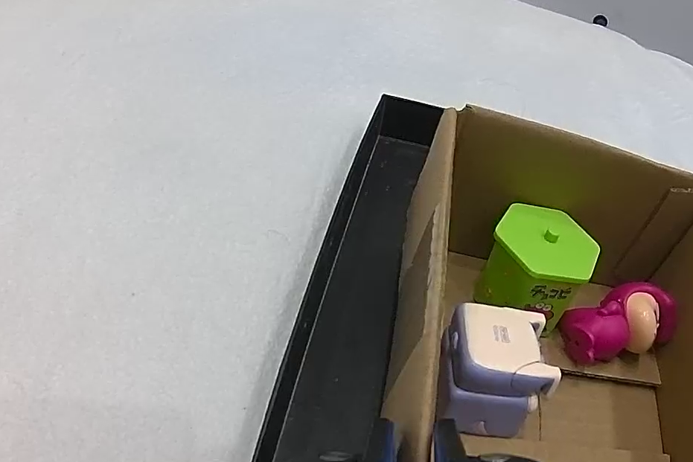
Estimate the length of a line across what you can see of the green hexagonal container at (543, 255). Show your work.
Actual size ≈ 4.5 cm
Edge pixels: (494, 245), (580, 283)
Size in the image = √((580 − 494)² + (283 − 245)²) = 94 px
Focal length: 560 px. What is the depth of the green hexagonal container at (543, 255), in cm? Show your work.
Distance = focal length × actual size / size in the image = 560 × 4.5 / 94 = 26.8 cm
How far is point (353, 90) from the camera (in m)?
0.40
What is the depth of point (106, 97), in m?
0.35
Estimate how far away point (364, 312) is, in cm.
28.8
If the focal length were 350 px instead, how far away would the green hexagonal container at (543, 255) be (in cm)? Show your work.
Distance = focal length × actual size / size in the image = 350 × 4.5 / 94 = 16.8 cm
